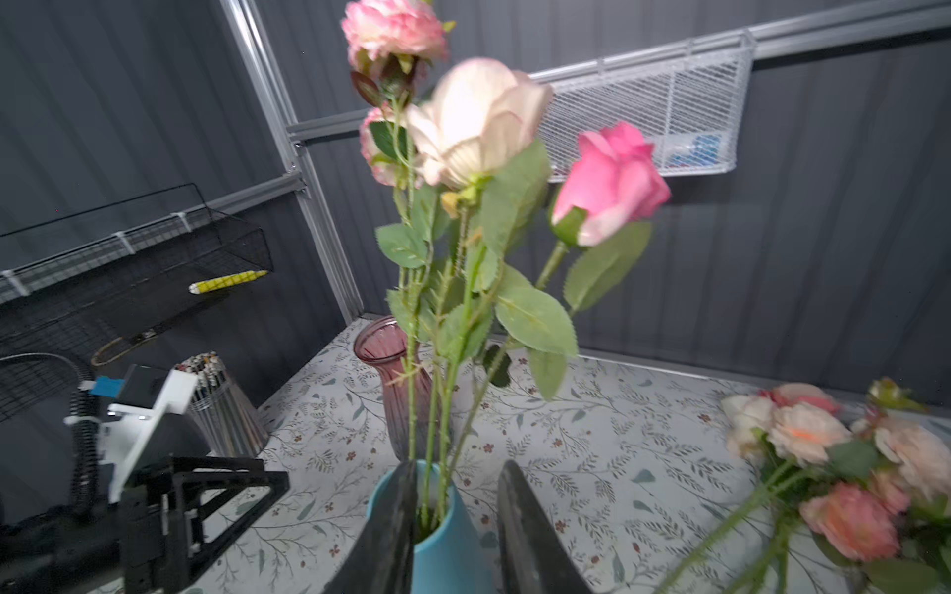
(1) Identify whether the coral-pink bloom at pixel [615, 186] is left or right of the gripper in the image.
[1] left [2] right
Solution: [2]
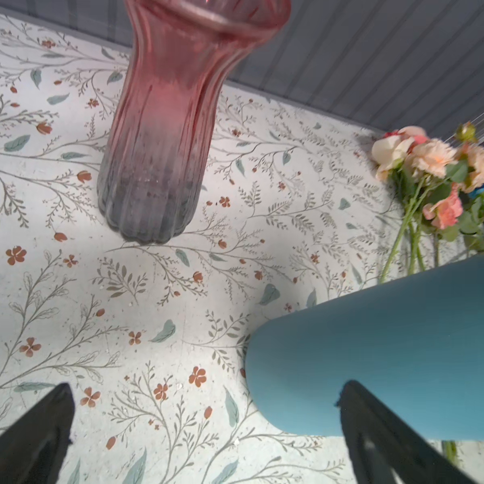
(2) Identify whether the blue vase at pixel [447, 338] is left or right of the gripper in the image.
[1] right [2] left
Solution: [1]
